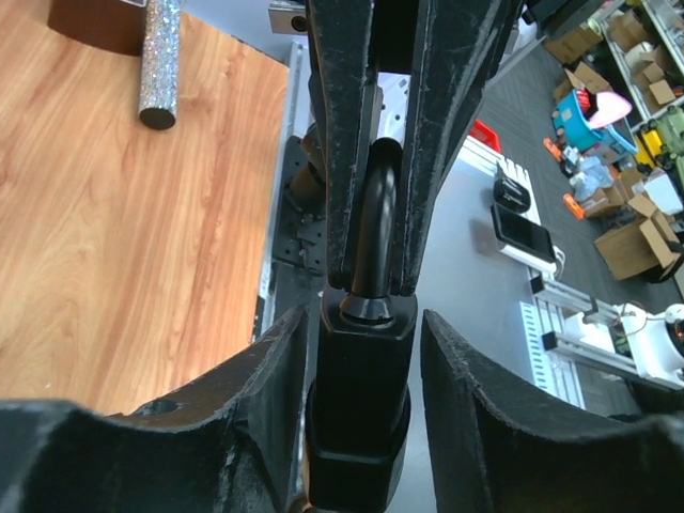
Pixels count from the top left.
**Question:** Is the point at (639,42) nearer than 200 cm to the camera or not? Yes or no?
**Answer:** no

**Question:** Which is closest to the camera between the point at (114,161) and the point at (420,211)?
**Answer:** point at (420,211)

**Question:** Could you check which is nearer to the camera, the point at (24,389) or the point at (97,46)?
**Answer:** point at (24,389)

